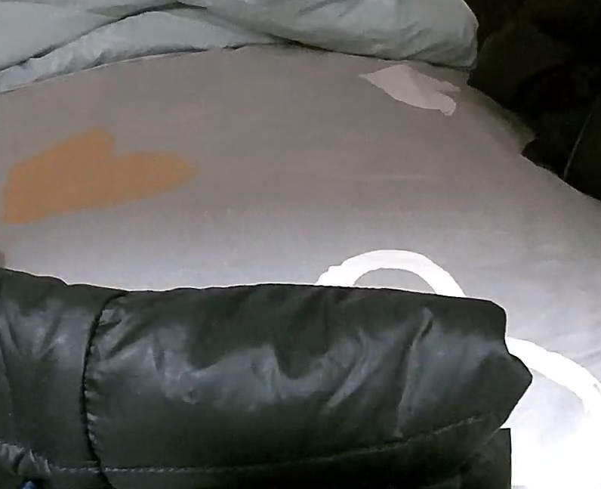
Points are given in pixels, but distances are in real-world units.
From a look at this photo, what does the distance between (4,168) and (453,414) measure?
33.0 cm

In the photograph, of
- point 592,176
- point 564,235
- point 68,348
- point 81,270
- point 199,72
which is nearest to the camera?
point 68,348

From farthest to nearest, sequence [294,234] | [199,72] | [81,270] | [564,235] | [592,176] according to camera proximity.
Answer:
[199,72] → [592,176] → [564,235] → [294,234] → [81,270]

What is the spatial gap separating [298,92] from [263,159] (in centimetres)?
13.6

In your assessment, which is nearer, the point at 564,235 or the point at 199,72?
the point at 564,235

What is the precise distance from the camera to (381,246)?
0.229 m

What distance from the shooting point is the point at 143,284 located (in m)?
0.195

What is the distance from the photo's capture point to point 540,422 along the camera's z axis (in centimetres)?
15.0

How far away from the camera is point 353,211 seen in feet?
0.828

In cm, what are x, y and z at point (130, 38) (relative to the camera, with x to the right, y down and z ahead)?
(-17.6, -24.5, 46.9)

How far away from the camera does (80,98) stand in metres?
0.384

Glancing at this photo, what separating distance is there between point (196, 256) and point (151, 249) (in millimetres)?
24

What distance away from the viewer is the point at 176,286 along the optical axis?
19.5 centimetres

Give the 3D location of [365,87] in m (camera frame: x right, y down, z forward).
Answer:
(0.067, -0.153, 0.430)

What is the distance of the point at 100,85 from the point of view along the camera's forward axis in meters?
0.411

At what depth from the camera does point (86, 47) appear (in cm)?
44.7

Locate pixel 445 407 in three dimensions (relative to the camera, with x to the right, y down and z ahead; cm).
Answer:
(3.2, 3.3, 9.2)

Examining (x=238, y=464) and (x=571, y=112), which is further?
(x=571, y=112)

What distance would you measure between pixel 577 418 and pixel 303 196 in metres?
0.178

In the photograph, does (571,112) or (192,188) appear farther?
(571,112)

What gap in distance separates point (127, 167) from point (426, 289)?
7.71 inches

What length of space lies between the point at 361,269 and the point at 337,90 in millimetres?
255

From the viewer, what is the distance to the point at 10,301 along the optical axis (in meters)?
0.087
